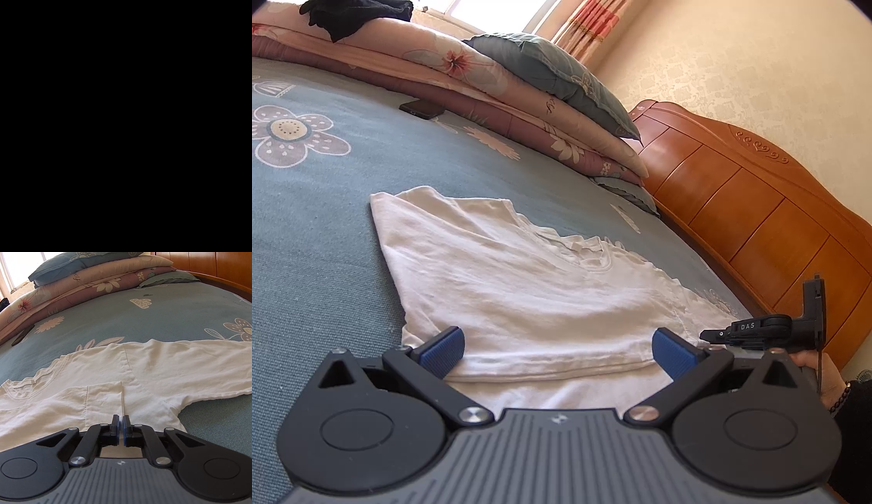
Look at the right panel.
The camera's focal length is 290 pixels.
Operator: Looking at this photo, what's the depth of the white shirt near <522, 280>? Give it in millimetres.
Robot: That's 245 millimetres.
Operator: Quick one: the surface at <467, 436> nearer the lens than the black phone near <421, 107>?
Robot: Yes
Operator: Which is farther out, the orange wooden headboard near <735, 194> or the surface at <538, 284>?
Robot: The orange wooden headboard near <735, 194> is further away.
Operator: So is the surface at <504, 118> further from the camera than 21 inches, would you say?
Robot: Yes
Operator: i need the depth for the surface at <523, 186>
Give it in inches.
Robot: Roughly 18.9 inches.
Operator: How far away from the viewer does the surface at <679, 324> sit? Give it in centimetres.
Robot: Maybe 36.9 centimetres.
